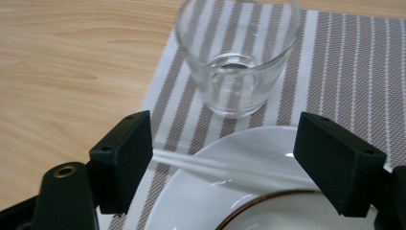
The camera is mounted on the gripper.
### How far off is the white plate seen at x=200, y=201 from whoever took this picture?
15.6 centimeters

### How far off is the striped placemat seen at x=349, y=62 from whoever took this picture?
19.3 centimeters

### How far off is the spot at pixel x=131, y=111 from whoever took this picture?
20.5 centimeters

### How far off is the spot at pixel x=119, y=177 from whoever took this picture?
6.9 centimeters

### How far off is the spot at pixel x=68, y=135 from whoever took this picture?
20.4 centimeters

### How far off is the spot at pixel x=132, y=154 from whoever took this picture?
7.8 centimeters

